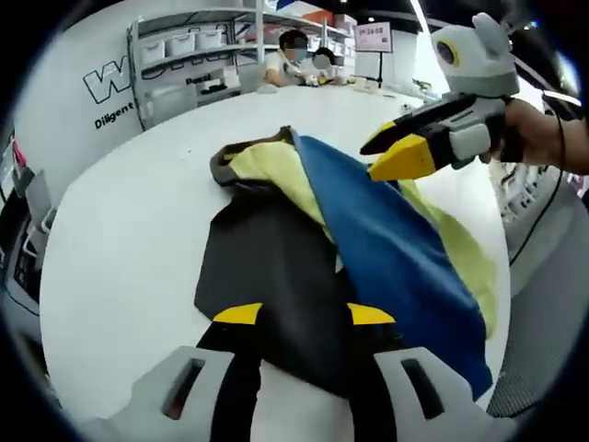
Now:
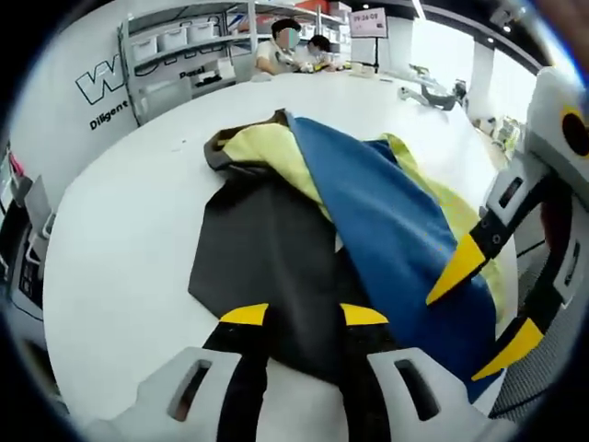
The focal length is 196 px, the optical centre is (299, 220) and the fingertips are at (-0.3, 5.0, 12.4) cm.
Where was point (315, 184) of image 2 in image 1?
[319, 206]
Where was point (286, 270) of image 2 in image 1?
[290, 287]
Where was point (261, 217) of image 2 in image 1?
[267, 238]
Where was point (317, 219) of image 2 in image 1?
[321, 241]
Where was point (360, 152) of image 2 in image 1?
[362, 174]
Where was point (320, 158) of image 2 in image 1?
[325, 180]
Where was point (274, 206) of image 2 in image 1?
[279, 227]
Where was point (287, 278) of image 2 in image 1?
[291, 294]
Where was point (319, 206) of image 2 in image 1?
[323, 228]
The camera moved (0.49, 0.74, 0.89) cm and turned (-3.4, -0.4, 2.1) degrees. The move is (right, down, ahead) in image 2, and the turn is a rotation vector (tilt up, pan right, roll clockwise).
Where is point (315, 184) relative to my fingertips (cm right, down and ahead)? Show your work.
Same point in image 1: (319, 206)
Lens distortion: small
With the camera's turn undone = (319, 206) rotated by (3.4, 0.4, -2.1) degrees = (320, 193)
Disparity in y = 193 − 184 = 9 px, too small to triangulate
Depth ≈ 17.7 cm
Right of the camera = (x − centre x) × depth / focal length = (315 − 299) × 17.7 / 196 = 1.4 cm
Down from the camera = (y − centre y) × depth / focal length = (184 − 220) × 17.7 / 196 = -3.3 cm
From the fingertips = (right, down, depth) − fingertips = (1.4, -3.3, 17.7) − (-0.3, 5.0, 12.4) = (1.7, -8.3, 5.3) cm
Would closing now pinch that exact spot? no
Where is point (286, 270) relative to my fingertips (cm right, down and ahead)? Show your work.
Same point in image 1: (290, 287)
Lens distortion: small
With the camera's turn undone = (290, 287) rotated by (3.4, 0.4, -2.1) degrees = (294, 274)
Disparity in x = 294 − 286 = 8 px, too small to triangulate
Depth ≈ 13.8 cm
Right of the camera = (x − centre x) × depth / focal length = (286 − 299) × 13.8 / 196 = -0.9 cm
Down from the camera = (y − centre y) × depth / focal length = (270 − 220) × 13.8 / 196 = 3.5 cm
From the fingertips = (right, down, depth) − fingertips = (-0.9, 3.5, 13.8) − (-0.3, 5.0, 12.4) = (-0.6, -1.5, 1.4) cm
Would closing now pinch that exact spot? maybe
